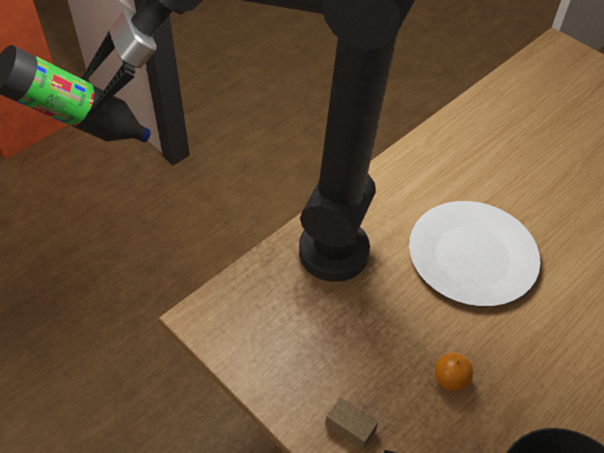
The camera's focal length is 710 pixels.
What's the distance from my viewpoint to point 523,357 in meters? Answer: 1.27
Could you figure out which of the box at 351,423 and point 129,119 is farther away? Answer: point 129,119
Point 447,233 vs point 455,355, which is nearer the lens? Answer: point 455,355
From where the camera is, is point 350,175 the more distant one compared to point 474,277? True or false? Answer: false
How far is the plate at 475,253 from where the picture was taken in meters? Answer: 1.40
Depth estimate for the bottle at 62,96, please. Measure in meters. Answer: 1.28
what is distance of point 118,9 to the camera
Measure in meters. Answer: 2.14
